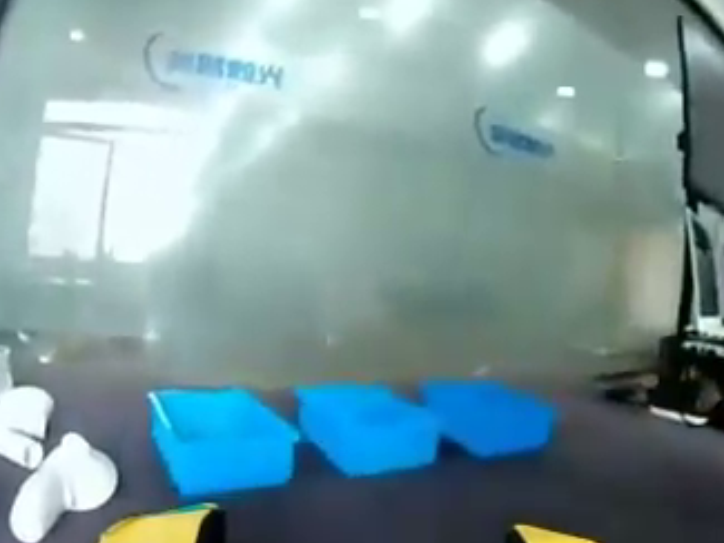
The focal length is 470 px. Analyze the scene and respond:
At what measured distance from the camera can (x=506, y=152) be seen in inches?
38.23

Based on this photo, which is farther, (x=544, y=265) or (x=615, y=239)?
(x=615, y=239)

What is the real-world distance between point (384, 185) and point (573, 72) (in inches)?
26.26

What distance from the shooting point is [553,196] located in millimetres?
1043

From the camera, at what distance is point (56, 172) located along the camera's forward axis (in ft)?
1.992

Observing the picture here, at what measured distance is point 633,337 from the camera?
1235mm

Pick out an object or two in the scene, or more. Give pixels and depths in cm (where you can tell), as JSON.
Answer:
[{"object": "frosted glass wall", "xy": [312, 181]}, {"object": "dark table", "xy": [357, 515], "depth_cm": 35.9}]

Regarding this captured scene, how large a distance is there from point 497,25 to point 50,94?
91.7cm

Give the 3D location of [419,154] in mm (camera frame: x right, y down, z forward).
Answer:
(109, -223, 877)

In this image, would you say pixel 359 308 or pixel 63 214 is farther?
pixel 359 308

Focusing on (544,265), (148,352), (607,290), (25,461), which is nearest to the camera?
(25,461)

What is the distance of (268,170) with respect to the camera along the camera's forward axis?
754 millimetres

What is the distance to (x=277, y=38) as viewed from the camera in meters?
0.743

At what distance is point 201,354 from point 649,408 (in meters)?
0.796

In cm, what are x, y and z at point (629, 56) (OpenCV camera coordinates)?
(82.0, -69.0, 119.4)

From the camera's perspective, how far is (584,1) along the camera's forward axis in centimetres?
109.9

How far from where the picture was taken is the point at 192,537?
0.086m

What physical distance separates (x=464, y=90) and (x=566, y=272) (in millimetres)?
500
